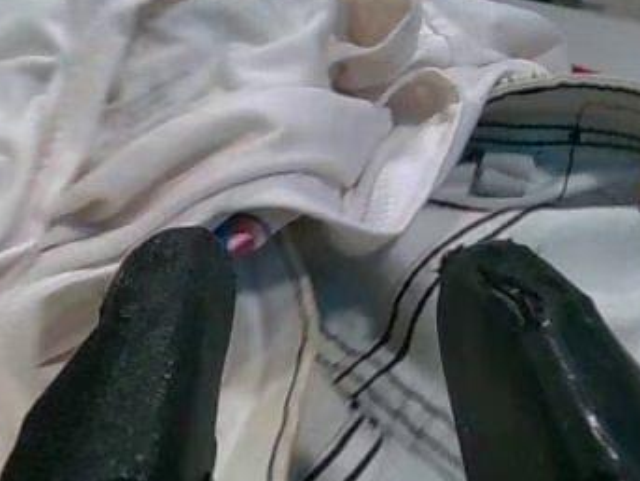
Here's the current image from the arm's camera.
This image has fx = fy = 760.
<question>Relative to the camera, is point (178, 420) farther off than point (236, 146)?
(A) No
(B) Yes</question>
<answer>A</answer>
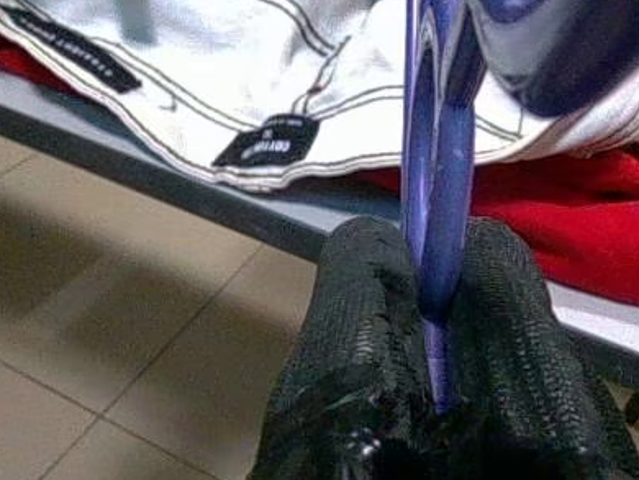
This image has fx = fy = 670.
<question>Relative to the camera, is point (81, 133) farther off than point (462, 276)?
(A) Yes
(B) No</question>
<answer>A</answer>
